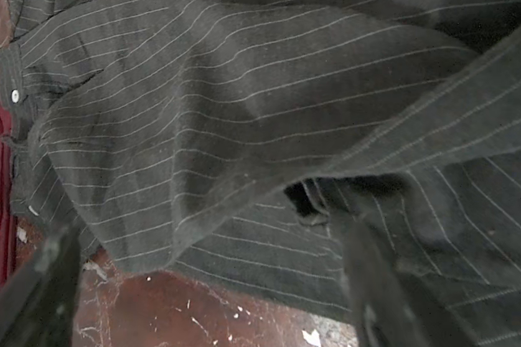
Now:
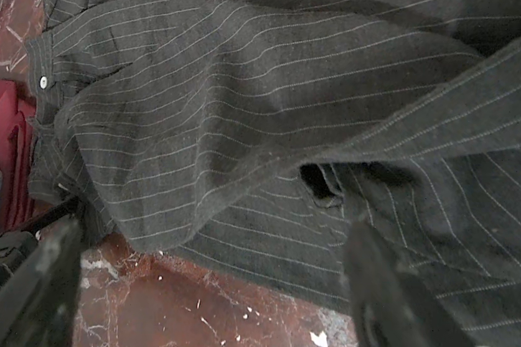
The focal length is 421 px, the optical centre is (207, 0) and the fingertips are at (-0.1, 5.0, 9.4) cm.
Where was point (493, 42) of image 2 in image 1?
[480, 30]
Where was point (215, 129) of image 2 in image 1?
[189, 143]
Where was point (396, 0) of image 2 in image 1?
out of view
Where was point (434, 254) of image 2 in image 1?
[429, 264]
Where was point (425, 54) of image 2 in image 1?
[407, 50]
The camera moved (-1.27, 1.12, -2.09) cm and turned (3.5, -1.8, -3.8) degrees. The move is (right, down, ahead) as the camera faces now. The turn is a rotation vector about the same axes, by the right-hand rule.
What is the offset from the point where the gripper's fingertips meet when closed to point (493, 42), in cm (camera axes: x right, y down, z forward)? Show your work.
Match in image 1: (480, 30)
Lens distortion: small
With the camera's turn undone = (480, 30) rotated by (-3.5, 1.8, 3.8) degrees = (498, 76)
Shift in y = 76 - 42 = 34 px
Pixels from centre = 76 - 0 = 76 px
Depth = (focal length * move down - pixels from centre * move ahead) / shift = (421 * 1.12 - 76 * (-2.09)) / 34 = (471.52 - (-158.84)) / 34 = 630.36 / 34 = 18.5 cm
Right of the camera ≈ 12.6 cm
Down from the camera ≈ 1.7 cm
From the fingertips = (right, down, depth) - fingertips = (12.6, 1.7, 18.5) - (-0.1, 5.0, 9.4) = (12.7, -3.3, 9.1) cm
Would the fingertips close on that exact spot? no
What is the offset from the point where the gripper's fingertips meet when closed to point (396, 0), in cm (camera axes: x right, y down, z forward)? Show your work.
Match in image 1: out of view, so can't triangulate
Depth ≈ 21.7 cm
Right of the camera = (x - centre x) * depth / focal length = (396 - 207) * 21.7 / 421 = 9.7 cm
Down from the camera = (y - centre y) * depth / focal length = (0 - 0) * 21.7 / 421 = 0.0 cm
From the fingertips = (right, down, depth) - fingertips = (9.7, 0.0, 21.7) - (-0.1, 5.0, 9.4) = (9.8, -5.0, 12.3) cm
Would the fingertips close on that exact spot? no
